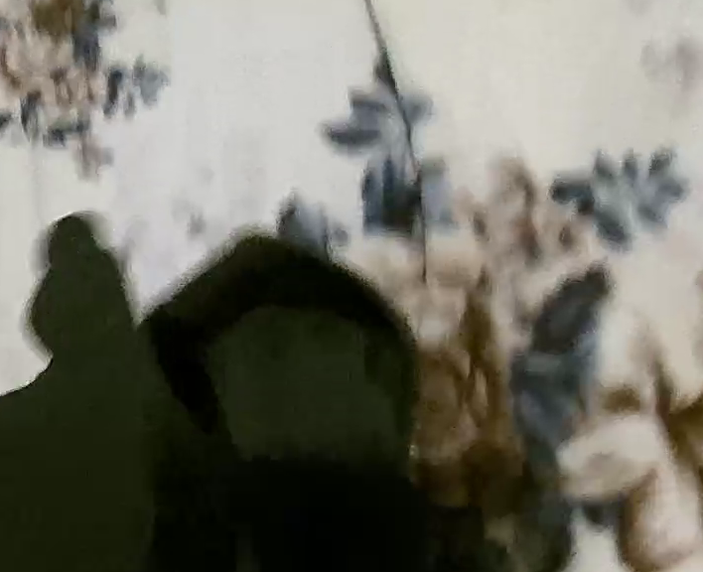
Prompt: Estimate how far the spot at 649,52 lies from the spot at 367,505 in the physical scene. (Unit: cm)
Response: approx 13.7cm

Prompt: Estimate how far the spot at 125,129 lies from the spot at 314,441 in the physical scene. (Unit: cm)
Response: approx 14.5cm

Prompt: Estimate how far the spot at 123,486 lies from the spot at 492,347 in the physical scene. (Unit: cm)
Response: approx 10.6cm

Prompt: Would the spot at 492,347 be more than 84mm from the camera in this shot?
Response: Yes.

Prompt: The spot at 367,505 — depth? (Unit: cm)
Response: Roughly 12.8cm from the viewpoint.

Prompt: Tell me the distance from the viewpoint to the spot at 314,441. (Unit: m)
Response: Maybe 0.138m.

